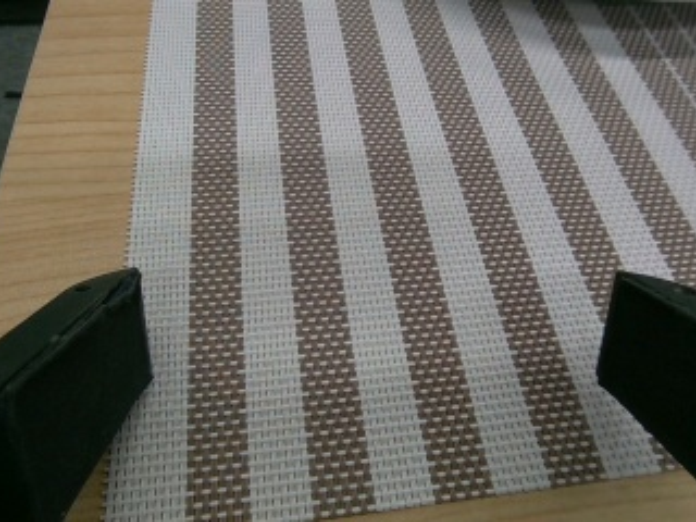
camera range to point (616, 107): 0.141 meters
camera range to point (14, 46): 1.039 meters
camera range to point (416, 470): 0.089 meters
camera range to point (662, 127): 0.138 meters
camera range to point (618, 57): 0.152 meters
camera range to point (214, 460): 0.087 meters
